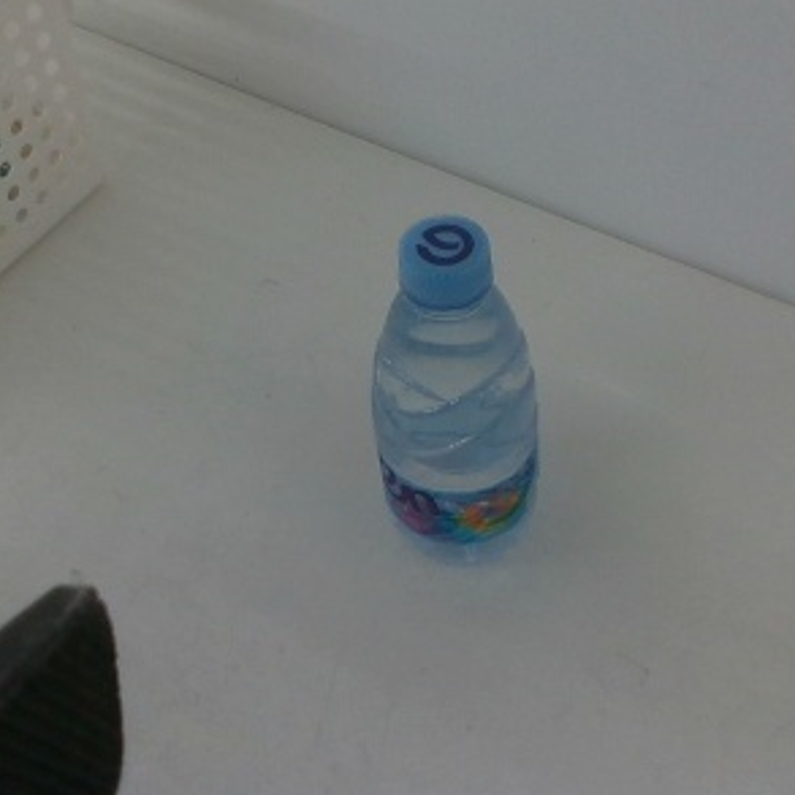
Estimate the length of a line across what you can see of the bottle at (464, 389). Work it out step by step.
Real span ≈ 6.0 cm
Opposite edges: (373, 389), (533, 389)
Span in the image = 533 - 373 = 160 px
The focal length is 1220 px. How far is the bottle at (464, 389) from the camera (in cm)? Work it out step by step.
Depth = focal length · real span / span in the image = 1220 · 6.0 / 160 = 45.8 cm
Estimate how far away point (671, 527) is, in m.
0.526
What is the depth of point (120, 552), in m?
0.530
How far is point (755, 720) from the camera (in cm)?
46.8
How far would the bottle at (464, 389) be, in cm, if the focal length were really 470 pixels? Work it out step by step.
Depth = focal length · real span / span in the image = 470 · 6.0 / 160 = 17.6 cm
